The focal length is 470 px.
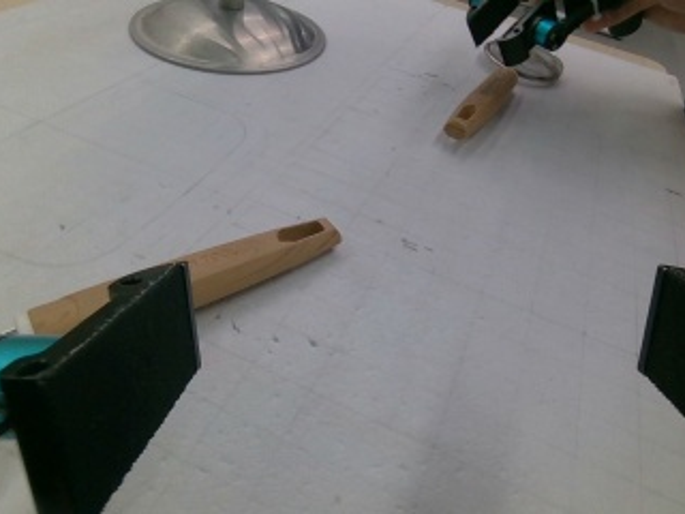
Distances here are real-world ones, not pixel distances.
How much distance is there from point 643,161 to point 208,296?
0.312 meters

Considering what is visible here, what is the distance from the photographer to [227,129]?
0.921ft

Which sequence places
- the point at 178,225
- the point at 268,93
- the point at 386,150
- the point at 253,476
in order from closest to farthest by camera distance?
the point at 253,476
the point at 178,225
the point at 386,150
the point at 268,93

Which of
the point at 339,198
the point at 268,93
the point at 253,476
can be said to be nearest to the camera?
the point at 253,476

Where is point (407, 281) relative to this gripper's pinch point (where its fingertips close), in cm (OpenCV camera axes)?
(1.3, 0.4, 9.9)

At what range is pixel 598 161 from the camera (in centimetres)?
30.9

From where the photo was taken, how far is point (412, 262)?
0.220 m

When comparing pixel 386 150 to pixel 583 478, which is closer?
pixel 583 478

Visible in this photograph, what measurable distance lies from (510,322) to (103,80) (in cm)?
28.4

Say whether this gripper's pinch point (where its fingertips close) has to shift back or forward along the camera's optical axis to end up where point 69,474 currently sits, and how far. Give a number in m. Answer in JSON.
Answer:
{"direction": "back", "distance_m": 0.051}

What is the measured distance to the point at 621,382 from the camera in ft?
0.608

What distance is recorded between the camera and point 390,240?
0.751ft

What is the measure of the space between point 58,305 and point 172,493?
71 millimetres

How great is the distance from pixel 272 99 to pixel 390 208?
0.124m

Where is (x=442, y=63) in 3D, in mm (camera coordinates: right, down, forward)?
(86, -166, 392)

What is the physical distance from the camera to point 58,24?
0.349 m

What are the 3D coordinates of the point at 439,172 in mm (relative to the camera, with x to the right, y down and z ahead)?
(59, -51, 277)

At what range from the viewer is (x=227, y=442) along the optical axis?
0.503ft

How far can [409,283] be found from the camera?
211 mm

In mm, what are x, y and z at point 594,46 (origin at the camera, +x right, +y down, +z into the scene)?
(273, -229, 484)

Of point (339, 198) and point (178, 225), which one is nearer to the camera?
point (178, 225)

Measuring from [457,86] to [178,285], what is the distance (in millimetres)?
327

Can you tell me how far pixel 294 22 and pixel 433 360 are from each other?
32.3cm

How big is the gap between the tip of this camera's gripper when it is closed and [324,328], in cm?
8.3

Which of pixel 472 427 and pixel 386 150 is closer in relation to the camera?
pixel 472 427

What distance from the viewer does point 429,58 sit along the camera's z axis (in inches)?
15.55

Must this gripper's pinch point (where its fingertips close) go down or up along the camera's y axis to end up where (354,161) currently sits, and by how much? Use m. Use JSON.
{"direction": "up", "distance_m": 0.063}
